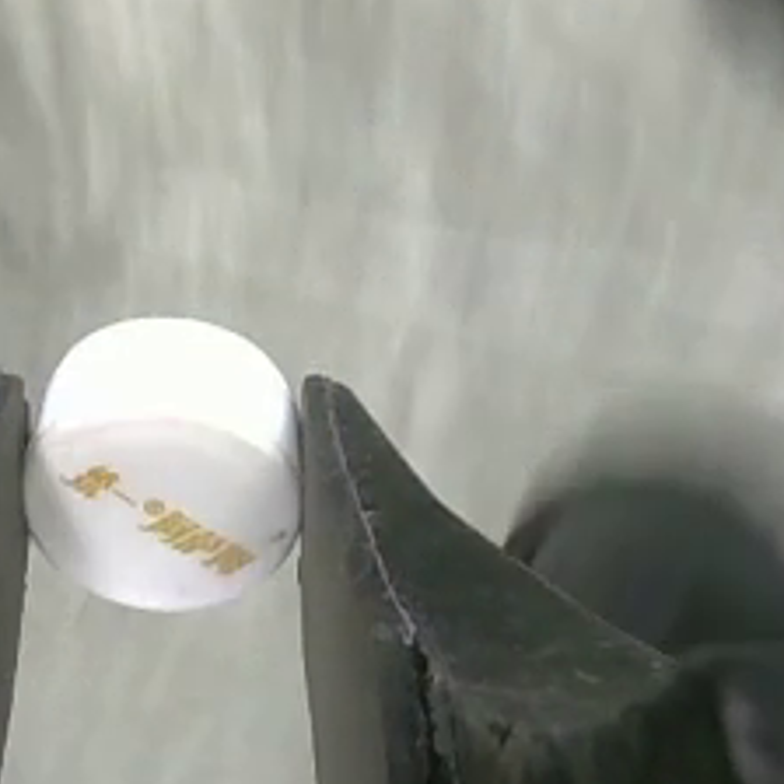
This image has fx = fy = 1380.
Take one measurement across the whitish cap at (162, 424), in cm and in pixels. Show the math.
Real size: about 3.2 cm
Endpoints: (162, 316), (162, 610)
Size in the image = 610 - 316 = 294 px
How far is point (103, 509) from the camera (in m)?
0.140
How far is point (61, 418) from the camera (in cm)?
13.9
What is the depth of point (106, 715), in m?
0.396
